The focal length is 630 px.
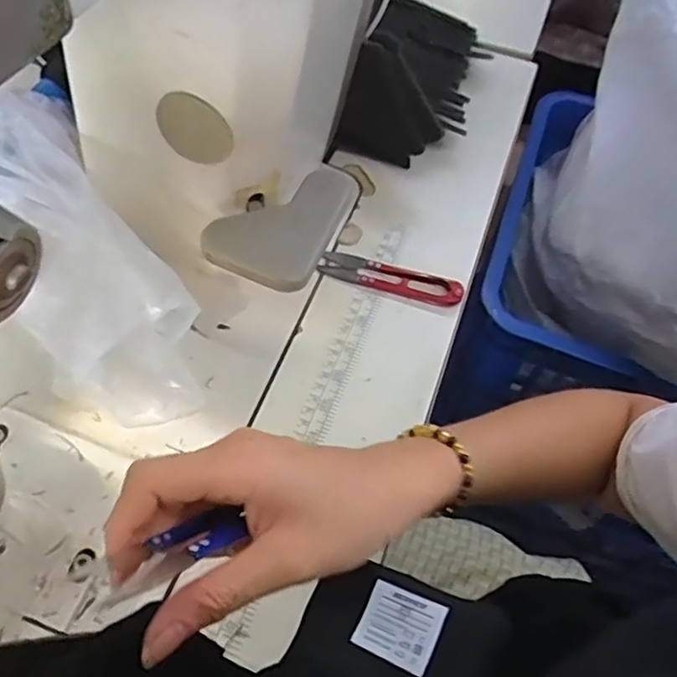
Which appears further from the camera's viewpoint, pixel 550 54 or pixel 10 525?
pixel 550 54

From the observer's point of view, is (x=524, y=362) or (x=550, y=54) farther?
(x=550, y=54)

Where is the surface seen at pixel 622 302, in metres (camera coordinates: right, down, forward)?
(0.246, -0.031, 0.546)

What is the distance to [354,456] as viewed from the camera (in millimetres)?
289

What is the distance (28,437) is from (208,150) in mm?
204

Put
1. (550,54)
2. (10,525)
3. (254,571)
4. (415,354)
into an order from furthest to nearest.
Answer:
(550,54)
(415,354)
(10,525)
(254,571)

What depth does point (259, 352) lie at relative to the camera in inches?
18.01

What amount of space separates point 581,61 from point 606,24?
0.067 metres

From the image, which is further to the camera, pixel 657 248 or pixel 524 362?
pixel 524 362

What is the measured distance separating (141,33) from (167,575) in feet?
0.858

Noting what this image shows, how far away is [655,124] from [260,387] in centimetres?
36.3

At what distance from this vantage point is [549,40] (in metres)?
0.942

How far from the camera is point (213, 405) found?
0.424m

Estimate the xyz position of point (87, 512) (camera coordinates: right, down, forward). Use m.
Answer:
(-0.146, 0.101, 0.369)

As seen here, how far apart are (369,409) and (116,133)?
239 mm

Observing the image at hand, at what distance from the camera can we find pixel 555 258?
60.8cm

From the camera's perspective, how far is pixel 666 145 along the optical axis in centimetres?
47.7

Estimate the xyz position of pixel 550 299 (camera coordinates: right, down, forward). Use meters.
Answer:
(0.212, -0.039, 0.630)

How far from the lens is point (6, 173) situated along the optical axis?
1.291 ft

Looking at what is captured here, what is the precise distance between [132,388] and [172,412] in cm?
3.0

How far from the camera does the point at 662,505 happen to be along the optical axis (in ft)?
1.054

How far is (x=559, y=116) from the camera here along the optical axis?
0.775m

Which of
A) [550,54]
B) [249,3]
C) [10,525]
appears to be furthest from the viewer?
[550,54]
